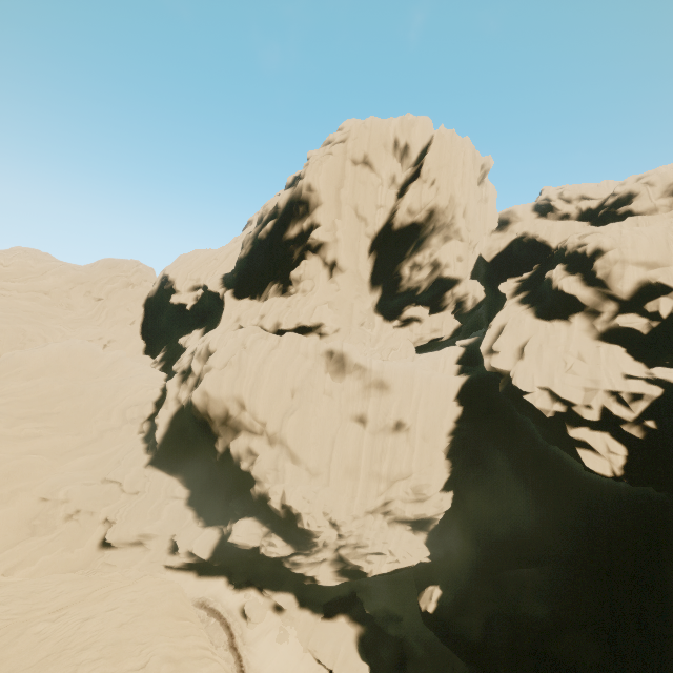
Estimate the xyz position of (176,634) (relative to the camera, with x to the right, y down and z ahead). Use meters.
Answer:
(-4.99, 9.27, 10.46)

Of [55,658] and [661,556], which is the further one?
[661,556]

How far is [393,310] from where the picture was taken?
36.2 metres

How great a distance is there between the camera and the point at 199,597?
21.6m

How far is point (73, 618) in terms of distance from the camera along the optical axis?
1018 cm

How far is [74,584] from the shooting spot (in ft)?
42.4

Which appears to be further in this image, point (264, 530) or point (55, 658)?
point (264, 530)

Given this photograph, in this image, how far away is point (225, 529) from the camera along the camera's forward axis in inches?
910

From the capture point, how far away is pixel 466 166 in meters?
30.2

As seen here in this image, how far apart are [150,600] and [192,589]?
13.4 metres

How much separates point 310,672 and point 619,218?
4418cm

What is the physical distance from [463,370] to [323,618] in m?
20.2

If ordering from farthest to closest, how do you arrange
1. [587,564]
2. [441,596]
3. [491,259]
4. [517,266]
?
[491,259], [517,266], [441,596], [587,564]

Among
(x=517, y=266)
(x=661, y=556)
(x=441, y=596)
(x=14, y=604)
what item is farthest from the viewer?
(x=517, y=266)

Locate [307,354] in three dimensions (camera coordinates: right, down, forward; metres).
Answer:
(-2.02, 1.28, 23.48)

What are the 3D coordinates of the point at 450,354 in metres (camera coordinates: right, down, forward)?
(9.44, 1.52, 27.83)

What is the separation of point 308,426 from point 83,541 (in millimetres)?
17891

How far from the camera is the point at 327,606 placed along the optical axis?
76.9ft

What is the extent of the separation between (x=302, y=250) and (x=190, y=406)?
14.9m

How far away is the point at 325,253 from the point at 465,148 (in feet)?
53.2

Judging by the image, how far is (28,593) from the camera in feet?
39.3

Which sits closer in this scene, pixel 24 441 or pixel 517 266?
pixel 24 441

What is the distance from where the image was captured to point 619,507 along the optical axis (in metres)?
16.7
